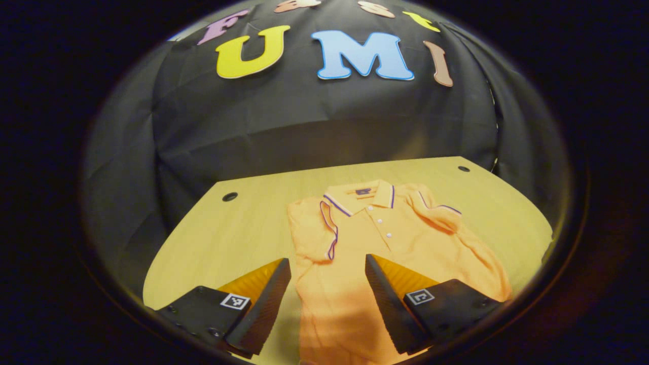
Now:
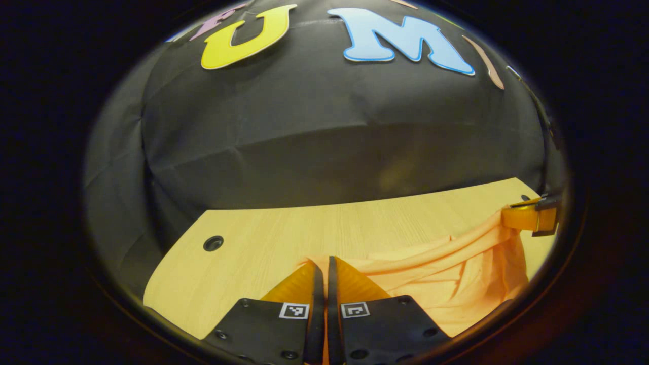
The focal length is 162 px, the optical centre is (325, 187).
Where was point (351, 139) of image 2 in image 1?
[320, 128]
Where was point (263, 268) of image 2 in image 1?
[269, 198]
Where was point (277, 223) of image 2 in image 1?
[275, 179]
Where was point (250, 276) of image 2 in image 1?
[261, 203]
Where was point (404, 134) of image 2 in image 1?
[352, 124]
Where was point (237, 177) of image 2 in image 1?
[245, 154]
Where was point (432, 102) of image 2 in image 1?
[372, 103]
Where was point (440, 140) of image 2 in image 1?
[378, 126]
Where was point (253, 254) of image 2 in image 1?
[261, 194]
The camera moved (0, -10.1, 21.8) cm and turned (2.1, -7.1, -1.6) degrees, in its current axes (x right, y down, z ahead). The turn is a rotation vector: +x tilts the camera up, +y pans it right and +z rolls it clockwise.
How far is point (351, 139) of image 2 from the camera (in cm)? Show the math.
Match in image 1: (320, 128)
Lens distortion: too large to triangulate
Depth ~ 31.5 cm
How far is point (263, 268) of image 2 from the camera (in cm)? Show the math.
Match in image 1: (269, 198)
Lens distortion: too large to triangulate
Depth ~ 21.8 cm
